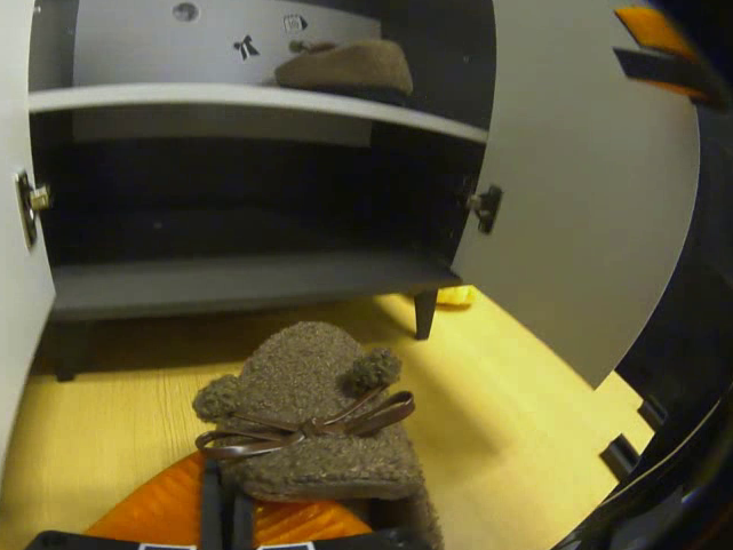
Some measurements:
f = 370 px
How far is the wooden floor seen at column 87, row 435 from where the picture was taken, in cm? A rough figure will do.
around 22 cm
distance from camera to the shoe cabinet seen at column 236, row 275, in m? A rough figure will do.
around 0.33 m
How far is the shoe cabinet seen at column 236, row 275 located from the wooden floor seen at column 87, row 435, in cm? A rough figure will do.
around 23 cm
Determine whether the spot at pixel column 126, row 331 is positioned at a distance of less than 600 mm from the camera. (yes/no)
yes
